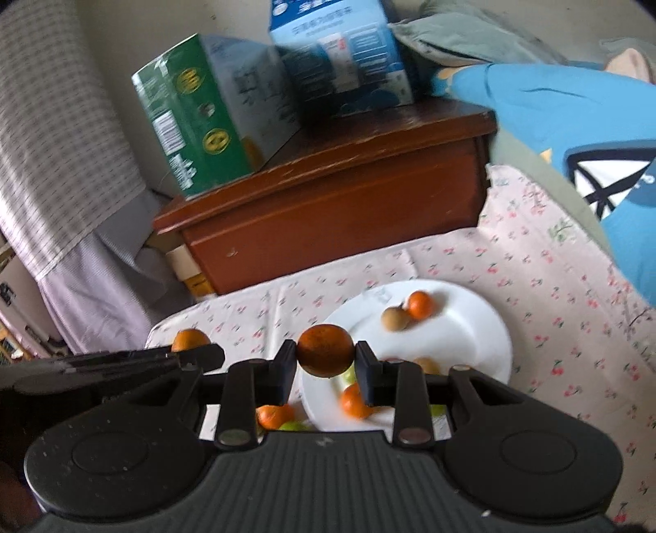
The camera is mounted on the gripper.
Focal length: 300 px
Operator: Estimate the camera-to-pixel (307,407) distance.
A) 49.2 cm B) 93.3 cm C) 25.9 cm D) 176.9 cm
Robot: C
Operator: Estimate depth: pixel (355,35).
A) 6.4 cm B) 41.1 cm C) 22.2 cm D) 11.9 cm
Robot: B
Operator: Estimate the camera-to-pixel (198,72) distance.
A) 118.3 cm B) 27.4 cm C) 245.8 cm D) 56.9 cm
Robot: B
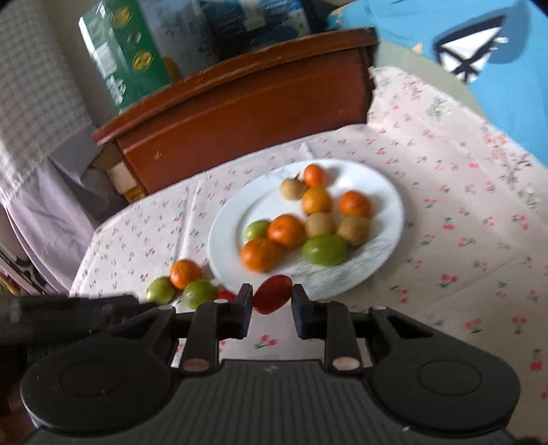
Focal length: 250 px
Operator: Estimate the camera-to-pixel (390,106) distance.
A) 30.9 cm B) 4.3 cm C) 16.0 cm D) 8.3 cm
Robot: A
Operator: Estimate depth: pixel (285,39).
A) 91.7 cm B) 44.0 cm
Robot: B
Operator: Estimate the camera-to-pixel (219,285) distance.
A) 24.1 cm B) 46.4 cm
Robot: A
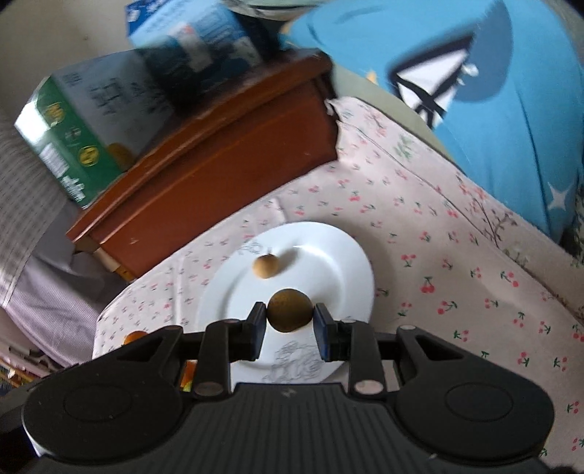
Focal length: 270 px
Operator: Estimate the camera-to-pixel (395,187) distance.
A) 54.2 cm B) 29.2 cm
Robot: B
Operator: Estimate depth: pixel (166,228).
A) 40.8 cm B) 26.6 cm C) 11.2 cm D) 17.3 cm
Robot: A
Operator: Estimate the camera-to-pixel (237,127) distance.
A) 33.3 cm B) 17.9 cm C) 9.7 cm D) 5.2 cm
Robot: A
